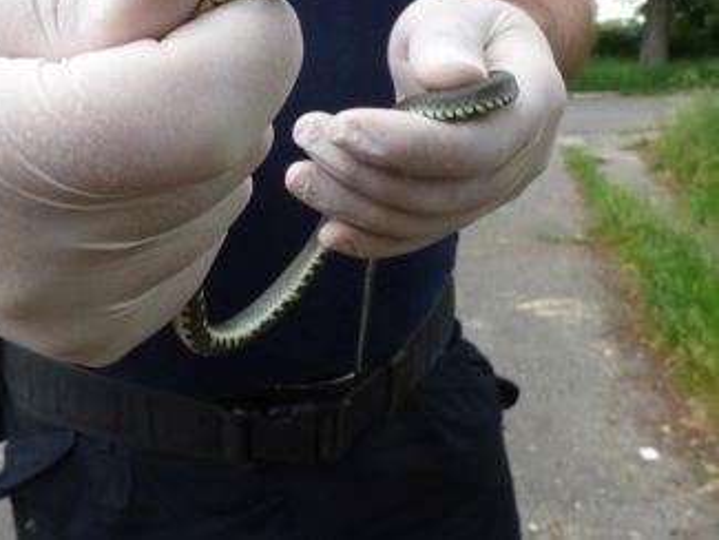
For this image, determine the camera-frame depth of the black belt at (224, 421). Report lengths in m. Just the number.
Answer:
0.900
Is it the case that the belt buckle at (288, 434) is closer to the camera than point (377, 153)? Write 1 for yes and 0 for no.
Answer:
0
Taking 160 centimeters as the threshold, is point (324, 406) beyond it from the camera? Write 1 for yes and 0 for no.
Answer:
0
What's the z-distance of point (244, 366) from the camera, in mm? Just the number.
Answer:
911
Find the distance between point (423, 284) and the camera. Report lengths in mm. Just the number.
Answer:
971
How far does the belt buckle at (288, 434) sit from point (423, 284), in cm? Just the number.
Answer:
15.1
